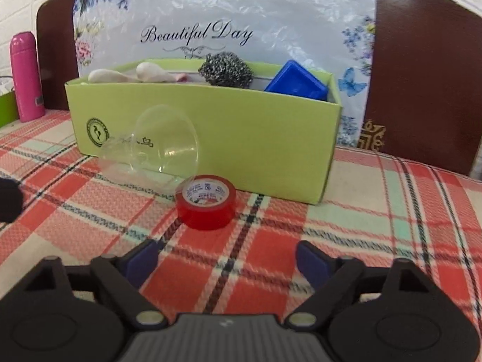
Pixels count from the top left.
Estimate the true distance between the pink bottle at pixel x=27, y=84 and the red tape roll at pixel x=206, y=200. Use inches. 19.6
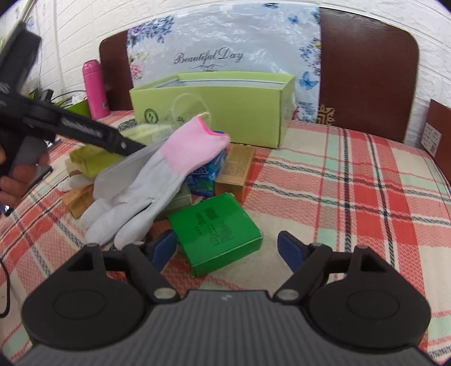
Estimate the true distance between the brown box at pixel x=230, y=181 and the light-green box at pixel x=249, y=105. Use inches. 4.7
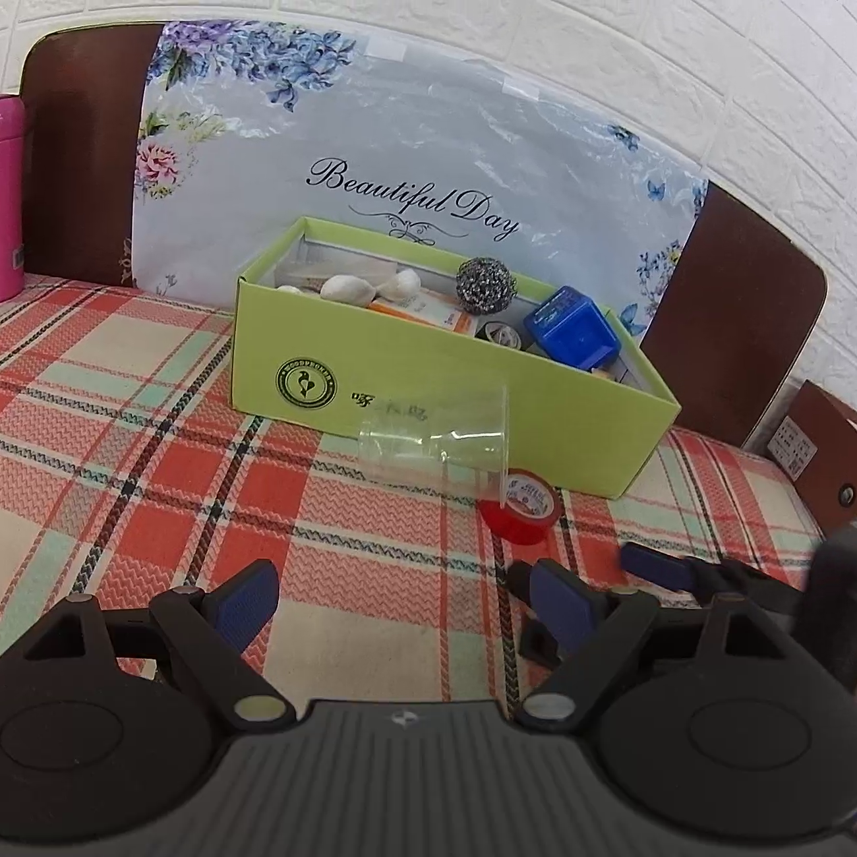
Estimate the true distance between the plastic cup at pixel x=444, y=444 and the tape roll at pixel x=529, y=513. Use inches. 2.6
